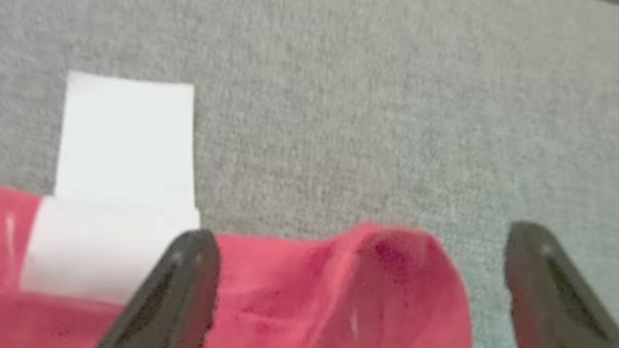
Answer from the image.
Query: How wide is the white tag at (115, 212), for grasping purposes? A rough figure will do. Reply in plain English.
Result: It's about 1 inch across.
